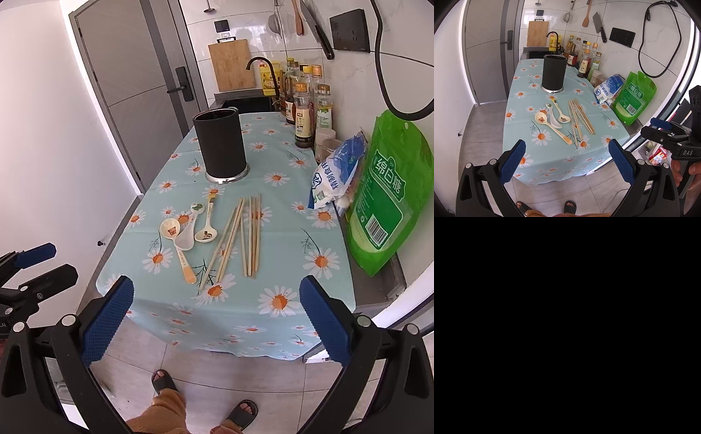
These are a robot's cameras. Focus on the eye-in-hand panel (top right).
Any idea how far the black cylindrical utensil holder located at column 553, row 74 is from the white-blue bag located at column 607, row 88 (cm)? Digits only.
27.7
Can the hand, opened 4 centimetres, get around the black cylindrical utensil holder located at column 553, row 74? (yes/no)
no
